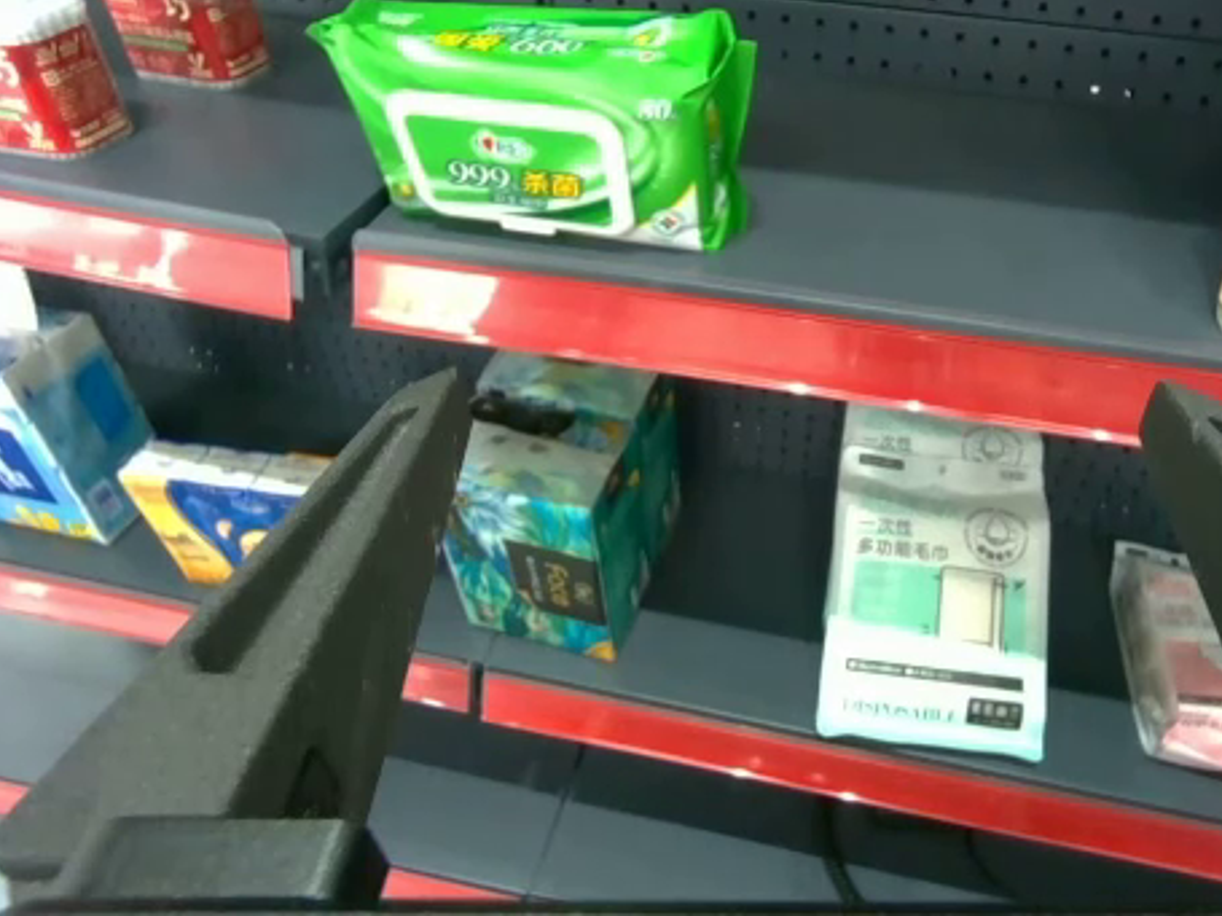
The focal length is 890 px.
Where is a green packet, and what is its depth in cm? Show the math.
Position in the image: (551, 119)
Edge pixels: (357, 114), (743, 132)
Size in pixels = √((743 − 357)² + (132 − 114)²) = 386 px
Actual size ≈ 17.7 cm
Distance = focal length × actual size / size in pixels = 890 × 17.7 / 386 = 40.8 cm
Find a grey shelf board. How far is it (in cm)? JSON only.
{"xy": [1029, 221], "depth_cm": 48.5}
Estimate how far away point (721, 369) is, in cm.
41.9
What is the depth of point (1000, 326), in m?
0.400
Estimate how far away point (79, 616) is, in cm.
69.7
